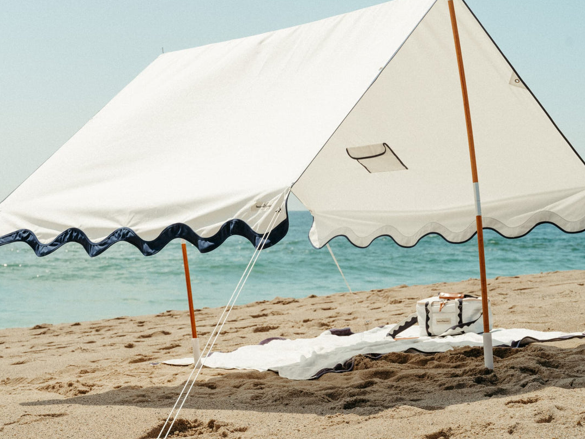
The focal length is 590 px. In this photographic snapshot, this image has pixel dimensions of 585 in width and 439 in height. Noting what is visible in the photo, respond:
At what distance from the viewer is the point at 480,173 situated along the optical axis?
4134mm

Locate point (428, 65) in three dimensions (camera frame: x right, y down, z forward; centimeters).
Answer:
(80, -91, 346)

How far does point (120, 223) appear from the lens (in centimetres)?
278

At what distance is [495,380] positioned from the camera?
291 centimetres

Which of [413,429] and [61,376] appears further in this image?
[61,376]

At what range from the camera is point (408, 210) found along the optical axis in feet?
15.2

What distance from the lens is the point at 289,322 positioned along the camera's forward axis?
594 centimetres

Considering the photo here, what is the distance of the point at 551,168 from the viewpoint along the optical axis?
386 centimetres

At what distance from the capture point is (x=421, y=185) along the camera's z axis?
444cm

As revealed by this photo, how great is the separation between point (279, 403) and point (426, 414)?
2.58 feet

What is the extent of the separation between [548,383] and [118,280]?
12290 mm

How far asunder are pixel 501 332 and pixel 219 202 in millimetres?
2434

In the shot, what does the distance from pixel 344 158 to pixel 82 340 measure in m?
3.30

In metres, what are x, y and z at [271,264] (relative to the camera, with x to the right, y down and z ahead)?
(-0.57, 1.21, 15.68)

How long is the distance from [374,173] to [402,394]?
200cm

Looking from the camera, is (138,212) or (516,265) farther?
(516,265)

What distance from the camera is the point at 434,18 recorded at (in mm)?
3121

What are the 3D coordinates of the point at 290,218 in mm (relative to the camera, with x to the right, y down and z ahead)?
(-134, -43, 47281)

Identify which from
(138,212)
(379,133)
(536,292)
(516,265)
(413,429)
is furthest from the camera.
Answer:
(516,265)

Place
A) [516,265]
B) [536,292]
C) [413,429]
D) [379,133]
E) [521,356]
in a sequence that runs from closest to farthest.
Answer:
1. [413,429]
2. [521,356]
3. [379,133]
4. [536,292]
5. [516,265]

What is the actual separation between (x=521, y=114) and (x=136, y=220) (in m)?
2.39

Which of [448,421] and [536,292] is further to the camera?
[536,292]

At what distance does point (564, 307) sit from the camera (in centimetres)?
519
